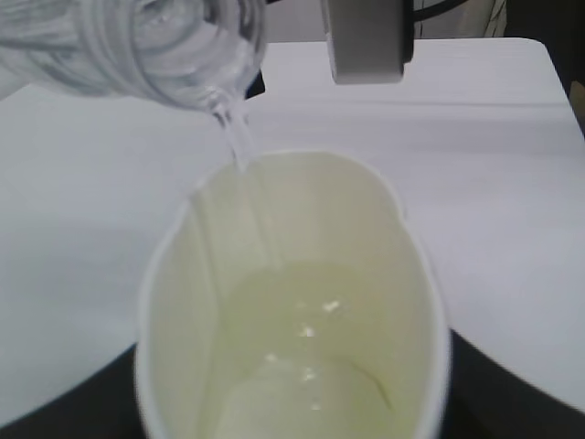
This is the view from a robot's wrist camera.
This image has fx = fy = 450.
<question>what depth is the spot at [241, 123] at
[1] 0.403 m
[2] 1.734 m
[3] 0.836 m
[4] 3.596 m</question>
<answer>1</answer>
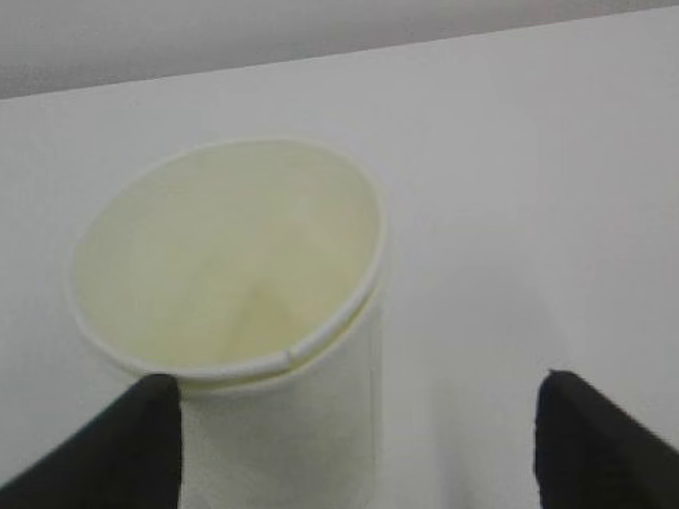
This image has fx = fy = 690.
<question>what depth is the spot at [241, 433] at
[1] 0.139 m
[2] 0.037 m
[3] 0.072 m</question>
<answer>1</answer>
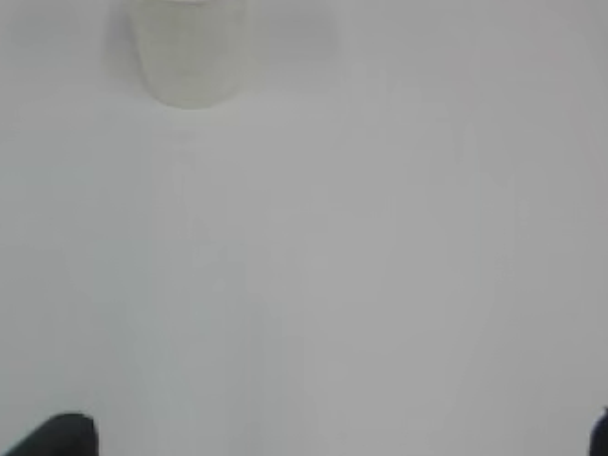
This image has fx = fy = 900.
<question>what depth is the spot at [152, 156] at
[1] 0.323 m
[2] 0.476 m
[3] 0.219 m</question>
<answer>2</answer>
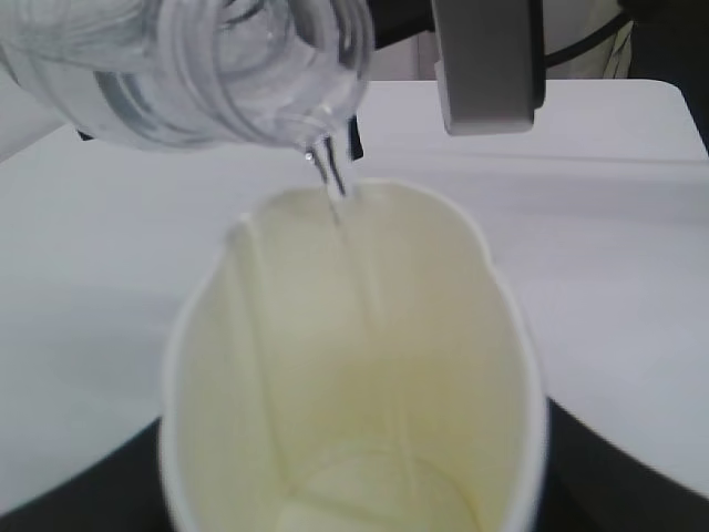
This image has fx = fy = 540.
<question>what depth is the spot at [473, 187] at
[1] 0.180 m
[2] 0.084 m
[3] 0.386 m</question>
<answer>3</answer>
